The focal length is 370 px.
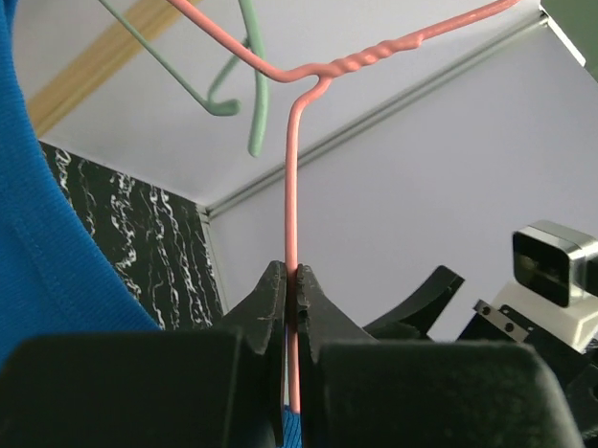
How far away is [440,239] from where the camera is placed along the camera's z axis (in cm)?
82.5

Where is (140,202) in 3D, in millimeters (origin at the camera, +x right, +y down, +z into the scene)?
(-358, -49, 841)

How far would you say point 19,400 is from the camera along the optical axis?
30mm

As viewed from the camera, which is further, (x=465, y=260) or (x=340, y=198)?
(x=340, y=198)

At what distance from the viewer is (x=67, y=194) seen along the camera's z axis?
2.220 feet

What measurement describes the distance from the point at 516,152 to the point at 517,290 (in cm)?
65.7

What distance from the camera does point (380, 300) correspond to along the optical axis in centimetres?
85.8

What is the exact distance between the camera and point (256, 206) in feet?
3.477

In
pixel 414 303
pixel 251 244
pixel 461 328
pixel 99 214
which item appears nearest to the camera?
pixel 414 303

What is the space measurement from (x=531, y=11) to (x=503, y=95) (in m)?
0.182

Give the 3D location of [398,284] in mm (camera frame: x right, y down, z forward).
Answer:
(226, 138, 848)

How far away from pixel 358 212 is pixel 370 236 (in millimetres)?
70

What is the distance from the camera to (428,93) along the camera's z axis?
896 millimetres

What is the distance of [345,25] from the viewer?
680 mm

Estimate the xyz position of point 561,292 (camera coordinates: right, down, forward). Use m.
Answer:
(0.156, 0.041, 0.219)

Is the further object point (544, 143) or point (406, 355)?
point (544, 143)

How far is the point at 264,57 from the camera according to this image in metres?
0.678

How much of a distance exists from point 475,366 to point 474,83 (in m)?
0.971

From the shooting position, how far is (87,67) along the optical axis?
16.65 inches

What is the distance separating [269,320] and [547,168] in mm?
854

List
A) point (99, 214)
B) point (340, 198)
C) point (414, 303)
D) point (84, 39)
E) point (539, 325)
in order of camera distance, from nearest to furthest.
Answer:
point (539, 325), point (414, 303), point (84, 39), point (99, 214), point (340, 198)

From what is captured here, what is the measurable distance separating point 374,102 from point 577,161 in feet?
1.467

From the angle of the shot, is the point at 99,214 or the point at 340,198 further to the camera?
the point at 340,198
